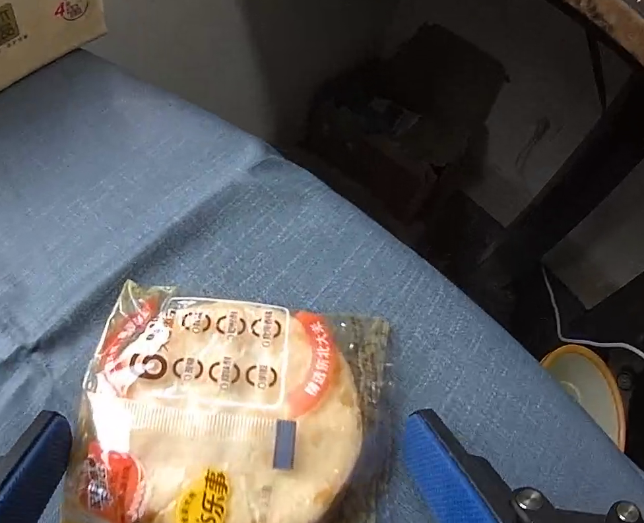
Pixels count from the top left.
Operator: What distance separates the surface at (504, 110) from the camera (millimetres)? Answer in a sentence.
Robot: From the viewpoint of this photo, the surface at (504, 110) is 934 mm away.
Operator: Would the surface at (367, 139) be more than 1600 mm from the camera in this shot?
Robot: No.
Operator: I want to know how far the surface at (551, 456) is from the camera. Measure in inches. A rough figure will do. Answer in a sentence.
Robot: In this image, the depth of the surface at (551, 456) is roughly 5 in.
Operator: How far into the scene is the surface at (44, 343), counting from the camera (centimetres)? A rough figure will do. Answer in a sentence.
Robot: The z-distance from the camera to the surface at (44, 343) is 11 cm.
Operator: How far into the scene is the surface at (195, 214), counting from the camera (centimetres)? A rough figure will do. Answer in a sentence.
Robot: The camera sees the surface at (195, 214) at a depth of 15 cm.
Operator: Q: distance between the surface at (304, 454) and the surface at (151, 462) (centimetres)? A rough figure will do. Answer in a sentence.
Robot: The surface at (304, 454) and the surface at (151, 462) are 4 cm apart.
